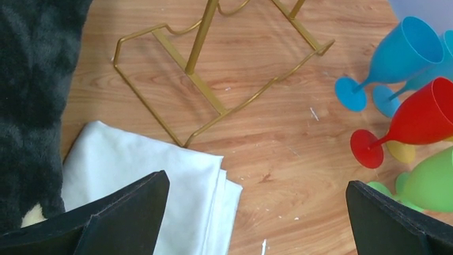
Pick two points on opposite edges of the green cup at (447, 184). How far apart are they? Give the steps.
Actual span ≈ 7.7 cm
Opposite edges: (442, 151), (452, 211)
Span in the image = √((452 − 442)² + (211 − 151)²) = 61 px
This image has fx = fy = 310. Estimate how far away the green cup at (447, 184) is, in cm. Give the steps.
Depth = focal length × actual span ÷ span in the image = 310 × 7.7 ÷ 61 = 39.1 cm
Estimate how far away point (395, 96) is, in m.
0.607
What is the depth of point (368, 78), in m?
0.534
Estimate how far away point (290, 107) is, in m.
0.514
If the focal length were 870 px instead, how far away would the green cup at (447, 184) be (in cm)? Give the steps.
Depth = focal length × actual span ÷ span in the image = 870 × 7.7 ÷ 61 = 109.8 cm
